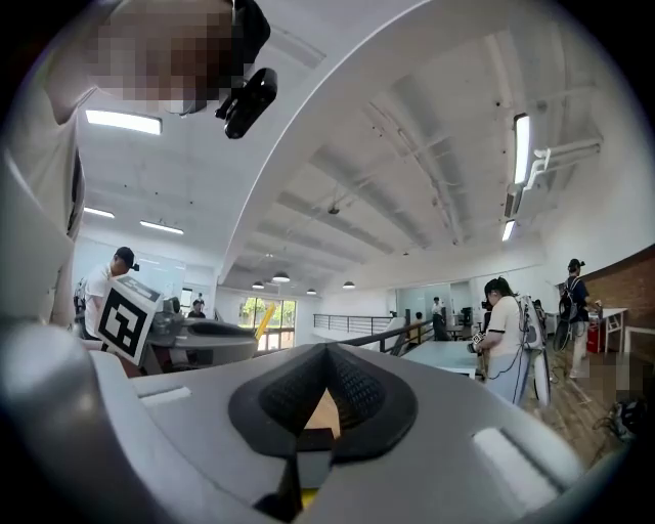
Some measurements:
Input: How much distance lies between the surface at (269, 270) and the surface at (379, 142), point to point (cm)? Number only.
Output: 675
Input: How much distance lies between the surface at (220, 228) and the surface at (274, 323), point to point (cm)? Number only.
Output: 440
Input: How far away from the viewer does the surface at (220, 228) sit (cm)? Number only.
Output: 420
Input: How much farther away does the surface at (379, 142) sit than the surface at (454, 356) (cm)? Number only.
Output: 72
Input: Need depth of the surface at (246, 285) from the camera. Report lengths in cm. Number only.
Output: 673
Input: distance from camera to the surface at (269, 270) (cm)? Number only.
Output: 726
